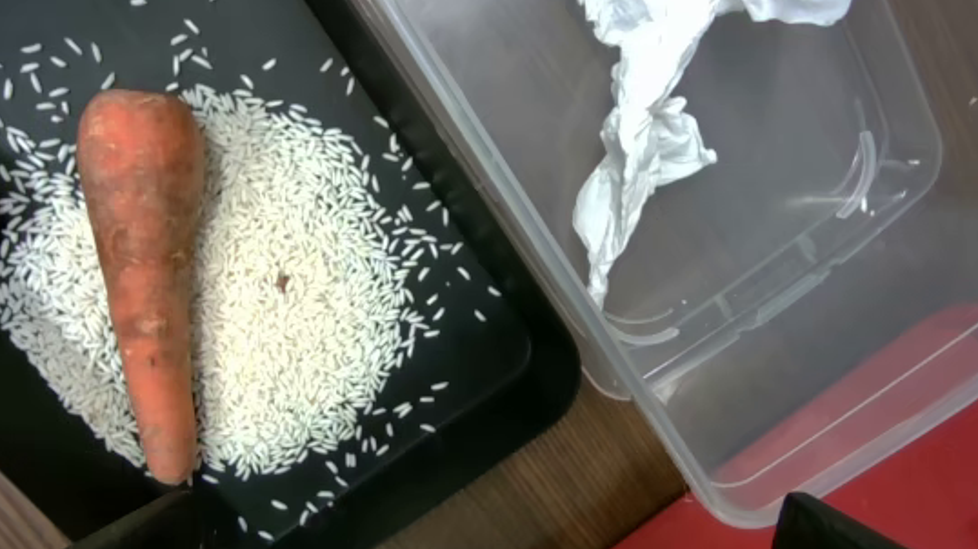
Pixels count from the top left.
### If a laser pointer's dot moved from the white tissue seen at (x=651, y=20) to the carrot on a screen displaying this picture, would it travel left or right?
left

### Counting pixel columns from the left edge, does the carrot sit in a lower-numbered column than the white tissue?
yes

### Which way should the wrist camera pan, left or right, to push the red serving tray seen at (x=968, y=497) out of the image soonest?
left

